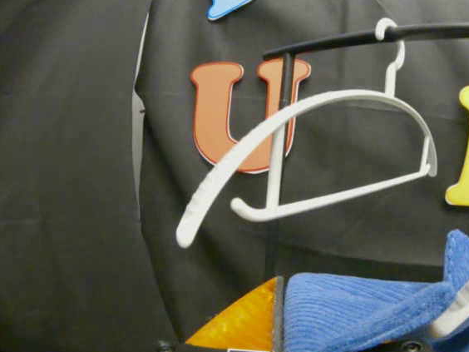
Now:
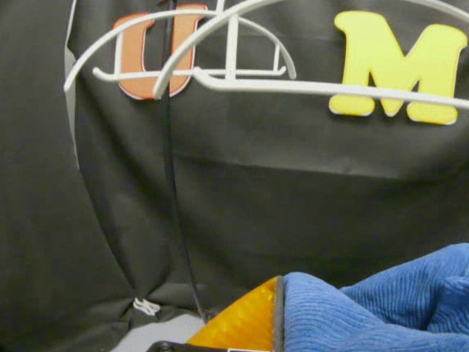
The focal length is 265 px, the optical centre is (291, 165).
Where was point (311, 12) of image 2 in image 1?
[432, 84]
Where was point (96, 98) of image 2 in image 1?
[166, 155]
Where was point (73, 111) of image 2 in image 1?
[139, 167]
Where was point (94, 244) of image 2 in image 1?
[145, 305]
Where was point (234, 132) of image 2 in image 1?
[339, 219]
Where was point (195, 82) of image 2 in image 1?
[295, 156]
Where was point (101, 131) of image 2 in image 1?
[169, 193]
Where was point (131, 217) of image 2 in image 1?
[194, 286]
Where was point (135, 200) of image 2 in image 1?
[202, 271]
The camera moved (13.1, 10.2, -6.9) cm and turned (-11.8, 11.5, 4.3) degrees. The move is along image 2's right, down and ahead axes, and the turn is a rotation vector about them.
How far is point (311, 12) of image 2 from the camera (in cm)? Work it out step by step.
Same point in image 1: (432, 84)
Lens distortion: too large to triangulate
Estimated depth ≈ 52.8 cm
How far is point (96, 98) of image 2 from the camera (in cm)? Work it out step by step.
Same point in image 1: (166, 155)
Lens distortion: too large to triangulate
Estimated depth ≈ 60.8 cm
